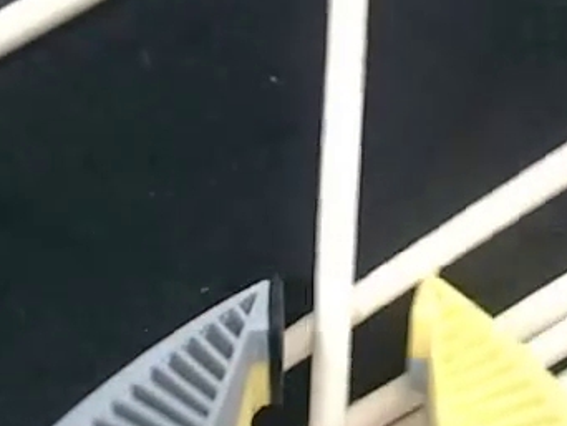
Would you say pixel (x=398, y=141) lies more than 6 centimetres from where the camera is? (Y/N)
Y

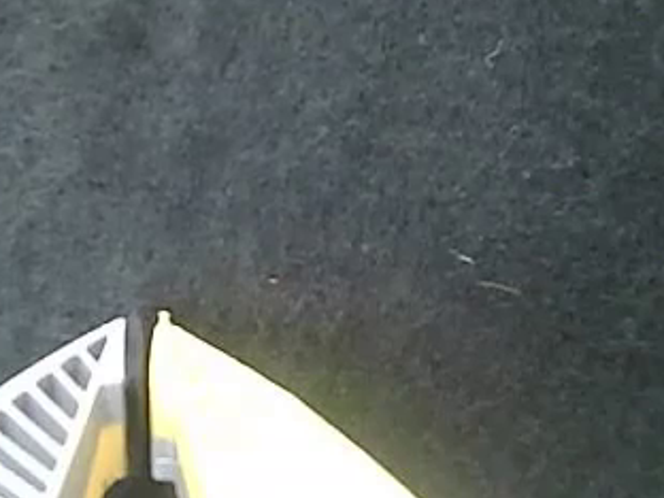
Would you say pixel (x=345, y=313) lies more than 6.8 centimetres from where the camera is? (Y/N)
Y

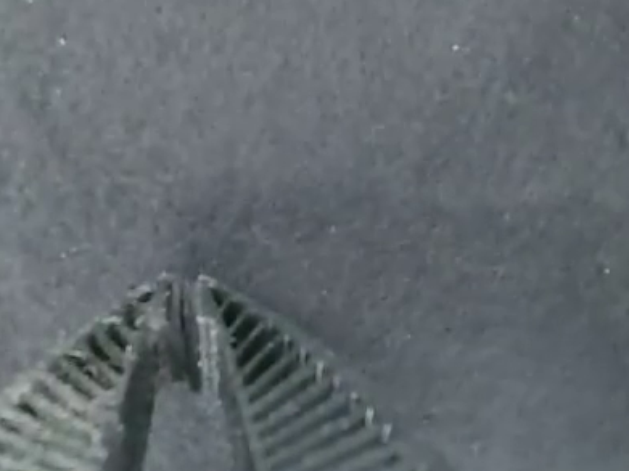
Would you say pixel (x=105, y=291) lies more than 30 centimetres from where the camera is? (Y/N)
N

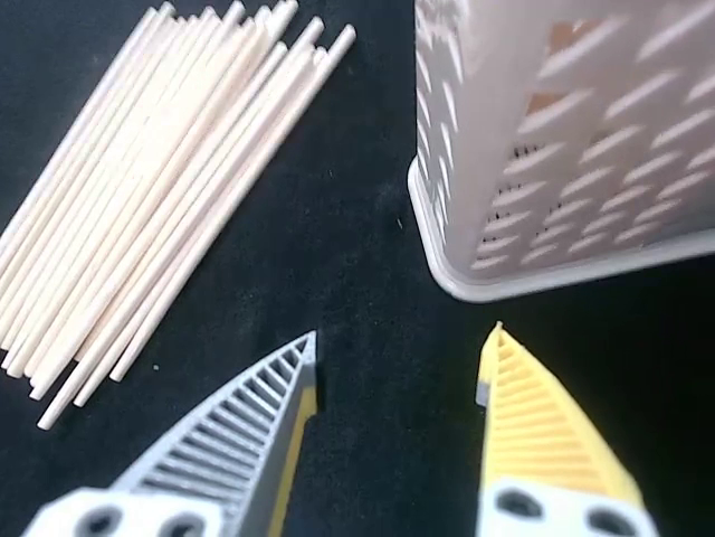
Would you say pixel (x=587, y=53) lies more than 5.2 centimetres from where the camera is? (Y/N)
Y

